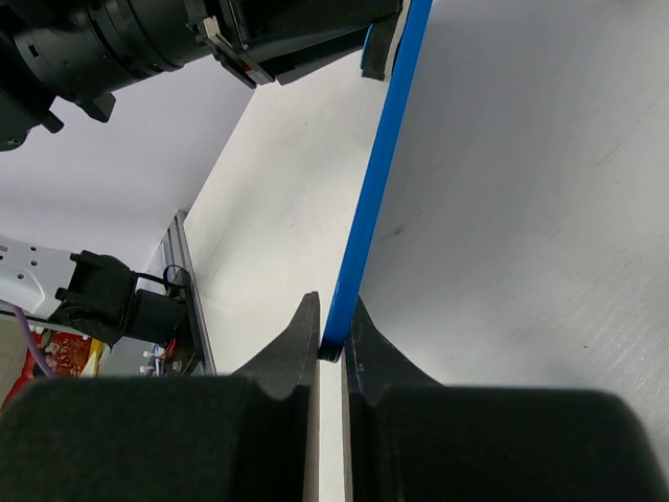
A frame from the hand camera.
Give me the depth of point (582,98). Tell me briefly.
That's 21.3 cm.

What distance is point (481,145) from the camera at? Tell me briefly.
Roughly 25.6 cm.

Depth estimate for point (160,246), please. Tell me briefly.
Around 78.8 cm.

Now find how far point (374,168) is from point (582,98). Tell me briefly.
16.9 cm or so.

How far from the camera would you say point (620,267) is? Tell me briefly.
17.3 cm or so.

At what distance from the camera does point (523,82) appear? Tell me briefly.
24.8 cm, roughly.

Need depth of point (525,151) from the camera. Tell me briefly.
Maybe 23.0 cm.

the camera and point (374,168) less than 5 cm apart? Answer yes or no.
no

